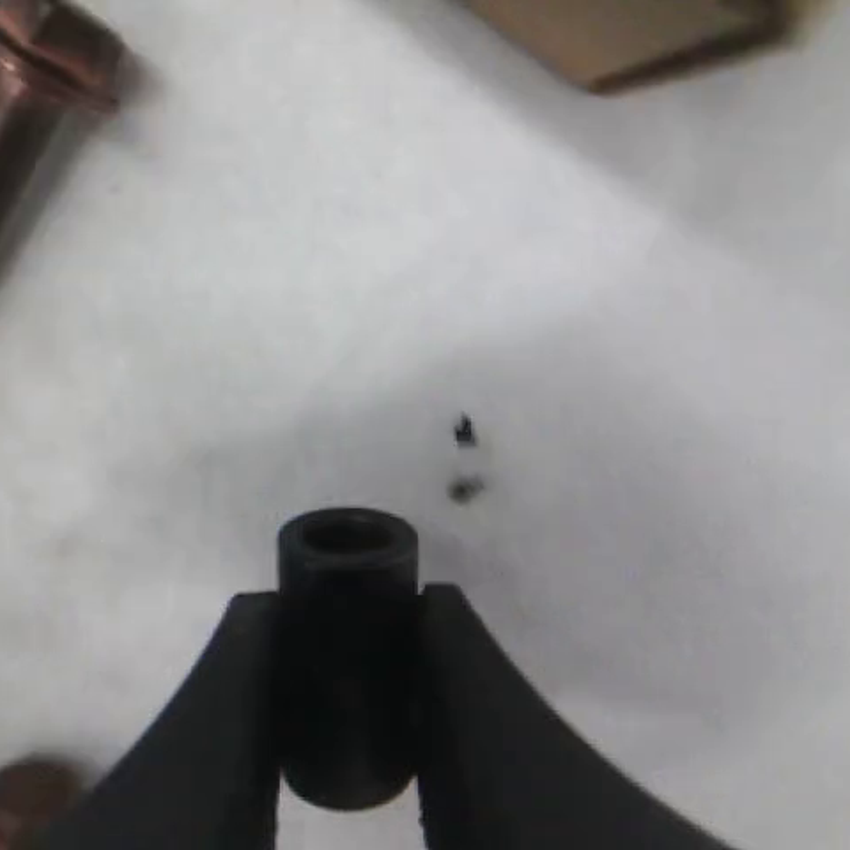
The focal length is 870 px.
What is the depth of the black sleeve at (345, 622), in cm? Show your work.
True size ≈ 3.6 cm
Endpoints: (337, 810), (351, 509)
Size in pixels = √((351 − 337)² + (810 − 509)²) = 301 px
Depth = focal length × true size / size in pixels = 870 × 3.6 / 301 = 10.4 cm
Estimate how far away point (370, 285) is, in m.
0.12
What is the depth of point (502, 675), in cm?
9.1
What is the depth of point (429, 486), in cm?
12.9
